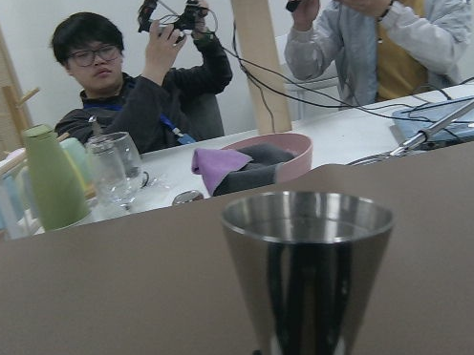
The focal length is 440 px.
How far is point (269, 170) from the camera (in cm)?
67.8
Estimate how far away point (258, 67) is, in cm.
114.9
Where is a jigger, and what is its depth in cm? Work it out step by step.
Pixel: (307, 249)
Endpoints: (238, 277), (374, 277)
Size in the image = 374 - 238 = 136 px
Actual size ~ 4.4 cm
Depth = focal length * actual size / size in the image = 440 * 4.4 / 136 = 14.2 cm
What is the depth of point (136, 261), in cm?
48.2
